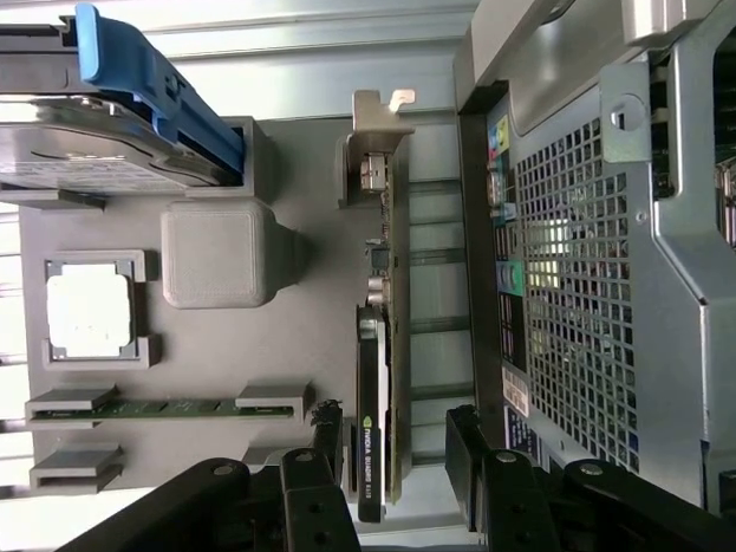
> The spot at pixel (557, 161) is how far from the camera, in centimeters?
17.1 cm
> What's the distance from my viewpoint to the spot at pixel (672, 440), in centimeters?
11.5 cm
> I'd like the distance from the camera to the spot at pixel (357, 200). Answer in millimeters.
258 mm
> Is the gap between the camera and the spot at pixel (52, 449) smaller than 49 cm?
Yes
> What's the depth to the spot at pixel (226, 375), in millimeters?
267 mm
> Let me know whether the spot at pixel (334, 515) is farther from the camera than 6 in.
No
